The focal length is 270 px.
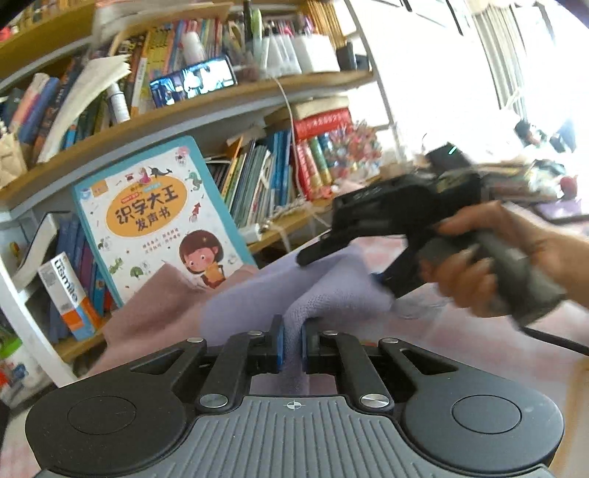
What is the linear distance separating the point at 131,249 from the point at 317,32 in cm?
61.4

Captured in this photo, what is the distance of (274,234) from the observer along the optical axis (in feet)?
1.729

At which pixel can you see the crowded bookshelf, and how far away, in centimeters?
[206,107], 44.4 centimeters

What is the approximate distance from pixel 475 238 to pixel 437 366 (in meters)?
0.146

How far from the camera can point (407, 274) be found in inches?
9.37

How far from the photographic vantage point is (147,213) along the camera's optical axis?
0.402m

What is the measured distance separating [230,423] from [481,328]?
25.5 cm

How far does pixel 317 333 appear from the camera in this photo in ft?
0.350

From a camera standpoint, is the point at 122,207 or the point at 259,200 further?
the point at 259,200

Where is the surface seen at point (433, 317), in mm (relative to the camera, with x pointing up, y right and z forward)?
(-66, 143, 253)

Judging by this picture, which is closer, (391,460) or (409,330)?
(391,460)

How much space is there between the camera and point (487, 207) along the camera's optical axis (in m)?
0.172

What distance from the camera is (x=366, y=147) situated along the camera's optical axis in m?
0.668

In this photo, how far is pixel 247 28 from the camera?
0.399 metres

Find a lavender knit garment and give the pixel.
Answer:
(324, 294)

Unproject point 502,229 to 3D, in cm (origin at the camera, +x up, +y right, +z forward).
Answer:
(1.8, 15.6, 16.4)

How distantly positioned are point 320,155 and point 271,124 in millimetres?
165

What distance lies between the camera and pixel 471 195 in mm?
187
